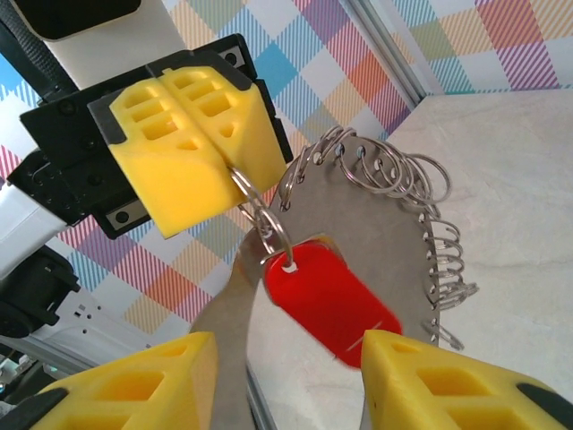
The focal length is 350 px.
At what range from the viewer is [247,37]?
73.8cm

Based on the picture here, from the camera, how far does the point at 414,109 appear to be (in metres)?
0.850

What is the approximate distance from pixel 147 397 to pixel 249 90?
90 mm

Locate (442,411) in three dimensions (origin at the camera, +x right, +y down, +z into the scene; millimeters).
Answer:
(26, 32, 56)

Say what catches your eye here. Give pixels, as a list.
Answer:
- small ring [274,227]
- keyring [333,300]

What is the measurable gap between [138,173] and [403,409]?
8.8cm

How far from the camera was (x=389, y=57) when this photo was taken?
84.2 centimetres

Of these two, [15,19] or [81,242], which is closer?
[15,19]

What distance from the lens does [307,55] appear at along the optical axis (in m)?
0.791

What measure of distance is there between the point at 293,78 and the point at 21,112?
540mm

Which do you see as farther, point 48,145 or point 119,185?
point 119,185

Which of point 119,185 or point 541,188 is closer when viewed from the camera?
point 119,185

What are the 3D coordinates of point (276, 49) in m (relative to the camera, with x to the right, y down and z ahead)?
(-0.013, -0.363, 0.765)

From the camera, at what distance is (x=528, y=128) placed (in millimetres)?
564

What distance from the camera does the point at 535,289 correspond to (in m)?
0.399

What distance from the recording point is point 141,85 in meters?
0.124

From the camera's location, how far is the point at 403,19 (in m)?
0.747

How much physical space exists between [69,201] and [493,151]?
2.007ft
